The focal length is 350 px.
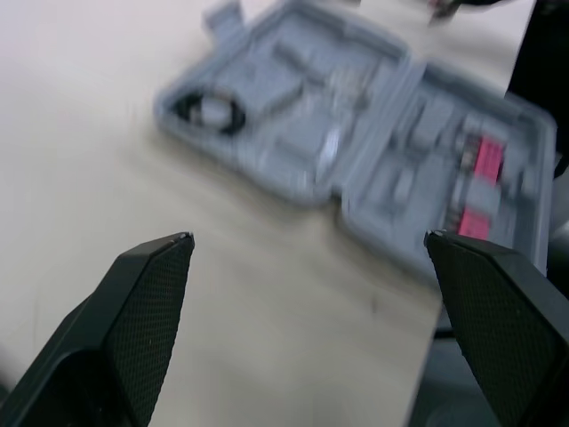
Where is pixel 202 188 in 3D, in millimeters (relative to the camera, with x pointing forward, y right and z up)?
(202, -47, 14)

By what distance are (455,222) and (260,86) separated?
0.520ft

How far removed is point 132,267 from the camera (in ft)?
0.23

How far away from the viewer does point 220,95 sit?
0.23m

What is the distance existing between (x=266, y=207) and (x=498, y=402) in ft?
0.49

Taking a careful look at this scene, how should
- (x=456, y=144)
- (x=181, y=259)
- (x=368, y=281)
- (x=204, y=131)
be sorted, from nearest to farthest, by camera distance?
(x=181, y=259), (x=368, y=281), (x=204, y=131), (x=456, y=144)

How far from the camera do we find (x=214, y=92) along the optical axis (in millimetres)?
233

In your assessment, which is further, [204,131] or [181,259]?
[204,131]

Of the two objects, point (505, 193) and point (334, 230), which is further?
point (505, 193)

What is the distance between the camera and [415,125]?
24.7 cm

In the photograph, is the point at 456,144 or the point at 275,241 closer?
the point at 275,241

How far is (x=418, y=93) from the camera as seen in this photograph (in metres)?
0.27

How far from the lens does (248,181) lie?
20.9 centimetres

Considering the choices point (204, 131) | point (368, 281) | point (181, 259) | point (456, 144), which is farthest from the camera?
point (456, 144)

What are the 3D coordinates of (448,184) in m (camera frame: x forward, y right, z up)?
(0.228, 0.109, 0.018)

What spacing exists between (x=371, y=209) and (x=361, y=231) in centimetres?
2.5

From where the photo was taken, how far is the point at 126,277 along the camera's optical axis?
67 mm

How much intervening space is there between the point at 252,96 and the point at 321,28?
0.12 m

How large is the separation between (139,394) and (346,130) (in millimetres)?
211

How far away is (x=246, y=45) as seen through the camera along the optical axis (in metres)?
0.27

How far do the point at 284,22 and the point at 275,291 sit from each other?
9.51 inches

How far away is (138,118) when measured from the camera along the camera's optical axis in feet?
0.73

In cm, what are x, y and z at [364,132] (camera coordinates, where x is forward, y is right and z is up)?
(23.6, 5.5, 5.4)
